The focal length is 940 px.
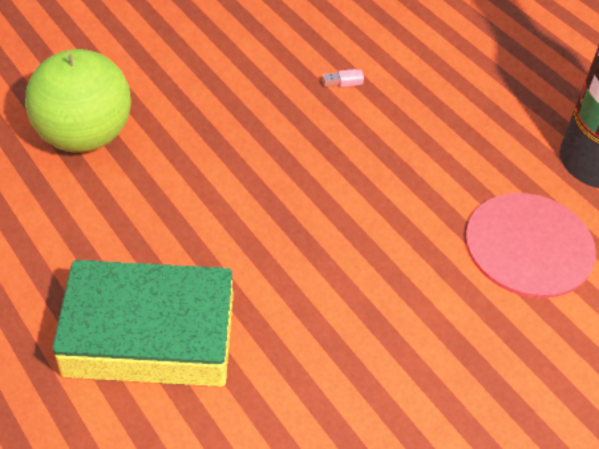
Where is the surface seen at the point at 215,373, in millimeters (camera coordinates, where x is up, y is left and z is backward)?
(-89, 50, -560)

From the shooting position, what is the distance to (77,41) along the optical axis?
0.759 meters

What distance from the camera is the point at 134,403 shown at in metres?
0.564

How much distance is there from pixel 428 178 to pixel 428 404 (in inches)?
7.06

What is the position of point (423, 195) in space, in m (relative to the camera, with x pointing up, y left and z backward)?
(0.021, -0.088, -0.673)

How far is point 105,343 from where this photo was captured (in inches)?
21.64

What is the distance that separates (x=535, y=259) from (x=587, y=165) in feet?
0.286

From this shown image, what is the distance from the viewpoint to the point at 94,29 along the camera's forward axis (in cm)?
76.8

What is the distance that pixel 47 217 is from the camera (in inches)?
25.44

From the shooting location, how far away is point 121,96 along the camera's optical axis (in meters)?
0.653

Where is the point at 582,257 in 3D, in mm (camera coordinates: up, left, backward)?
(-21, -189, -642)

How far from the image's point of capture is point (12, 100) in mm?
714

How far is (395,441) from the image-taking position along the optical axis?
21.98 inches

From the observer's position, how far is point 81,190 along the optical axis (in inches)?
26.07
